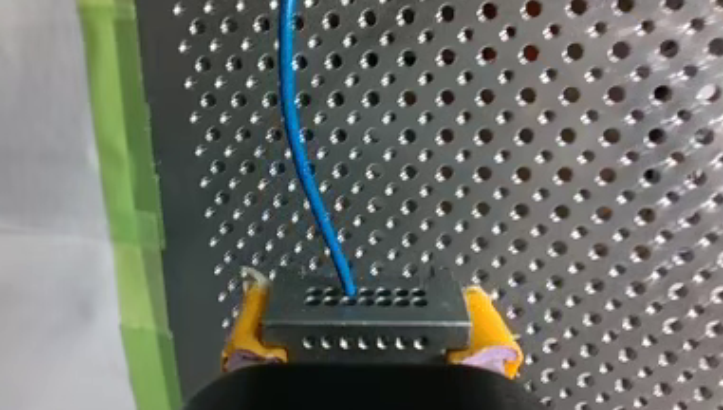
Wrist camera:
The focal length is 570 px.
Operator: Depth difference? point <634, 348> vs. the dark connector at pixel <367, 317>. No need to be exact.
Robot: Around 20 cm deeper.
Operator: Estimate the camera's range to point <76, 167>. No need to be exact.
Robot: About 39 cm from the camera.
Operator: Compare point <312, 333> with point <553, 69>: which one is closer to the camera?
Robot: Pretty sure it's point <312, 333>.
Operator: Say how far the dark connector at pixel <367, 317> is from point <553, 69>. No need to be exact.
Robot: They're about 21 cm apart.
